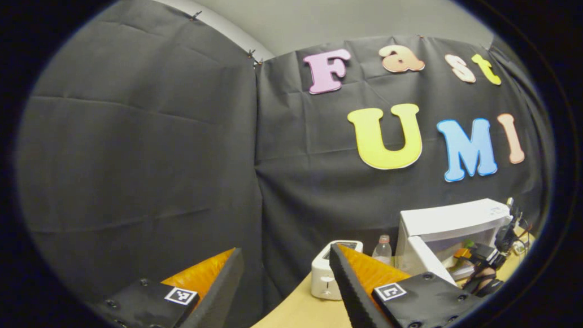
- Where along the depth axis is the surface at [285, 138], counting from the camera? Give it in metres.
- 0.944 m.
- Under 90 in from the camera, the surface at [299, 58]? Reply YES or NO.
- YES
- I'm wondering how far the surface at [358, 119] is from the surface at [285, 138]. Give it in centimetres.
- 39.2 cm
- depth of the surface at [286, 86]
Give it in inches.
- Roughly 40.5 in from the viewpoint.
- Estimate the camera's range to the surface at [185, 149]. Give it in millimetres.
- The depth is 618 mm.
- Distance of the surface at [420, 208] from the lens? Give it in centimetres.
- Estimated at 63.0 cm.
